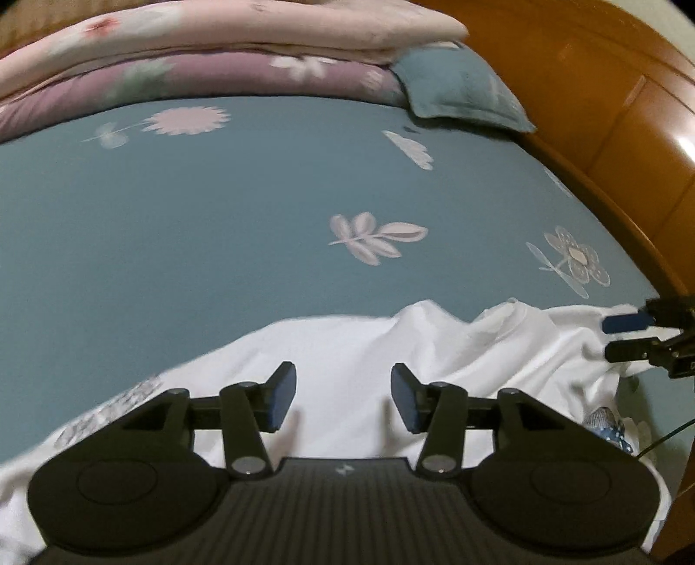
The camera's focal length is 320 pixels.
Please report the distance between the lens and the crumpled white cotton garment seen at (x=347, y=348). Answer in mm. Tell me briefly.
Close to 245 millimeters.
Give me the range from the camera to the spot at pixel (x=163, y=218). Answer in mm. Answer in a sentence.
Its depth is about 281 millimeters.
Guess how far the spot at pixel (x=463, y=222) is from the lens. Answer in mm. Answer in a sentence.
The depth is 421 millimeters.
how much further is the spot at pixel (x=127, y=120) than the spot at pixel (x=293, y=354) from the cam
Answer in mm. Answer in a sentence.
That's about 162 millimeters.
